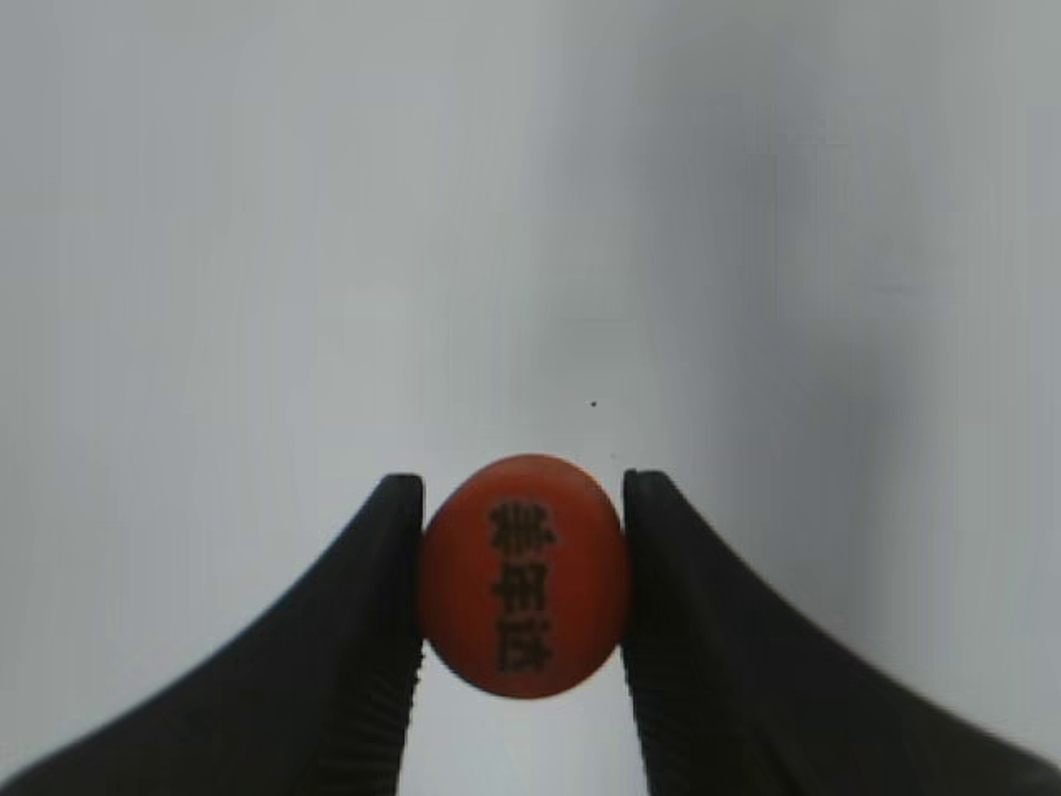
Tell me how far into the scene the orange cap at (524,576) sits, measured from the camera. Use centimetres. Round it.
10
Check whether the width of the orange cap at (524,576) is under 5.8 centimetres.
yes
